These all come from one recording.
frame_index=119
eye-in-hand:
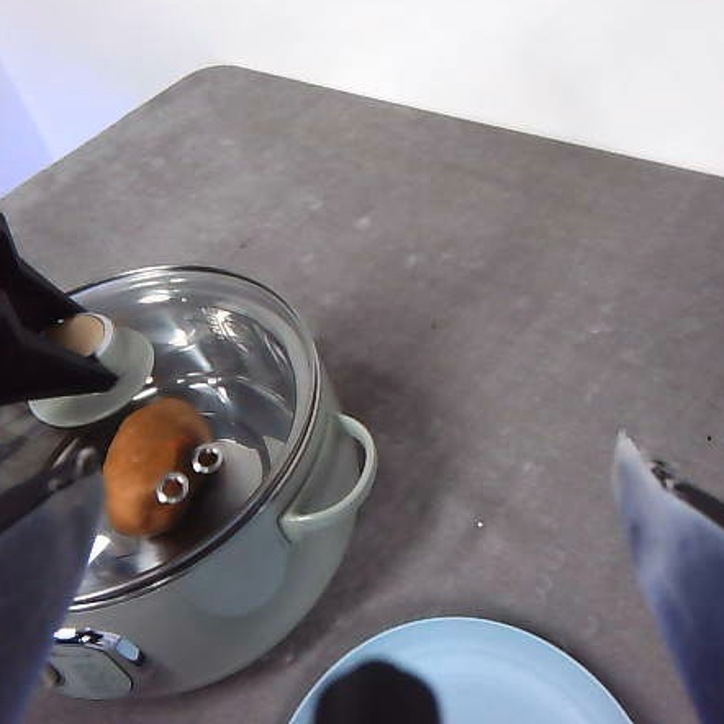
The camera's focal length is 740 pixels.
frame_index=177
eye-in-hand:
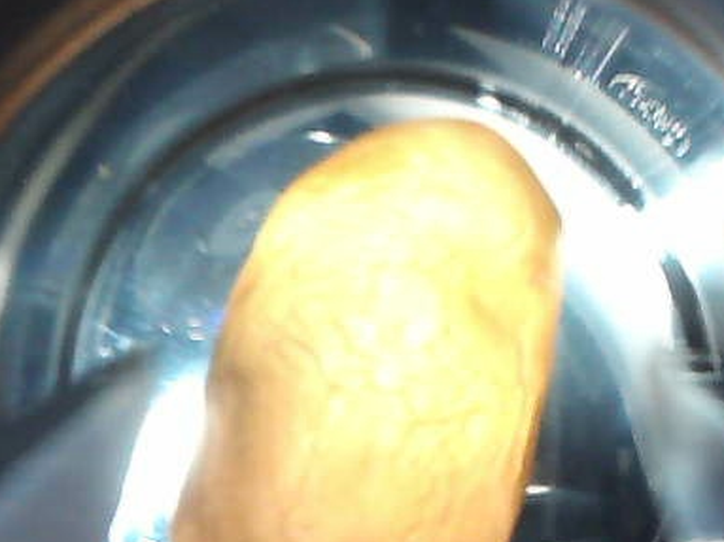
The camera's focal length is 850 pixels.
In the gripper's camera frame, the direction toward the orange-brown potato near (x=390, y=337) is up.
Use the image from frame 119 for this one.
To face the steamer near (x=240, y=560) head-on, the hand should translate 6 centimetres left and 17 centimetres down.
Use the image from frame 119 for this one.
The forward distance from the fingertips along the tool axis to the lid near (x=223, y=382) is 36 centimetres.
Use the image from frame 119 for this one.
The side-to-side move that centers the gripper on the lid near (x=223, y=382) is 10 centimetres left.
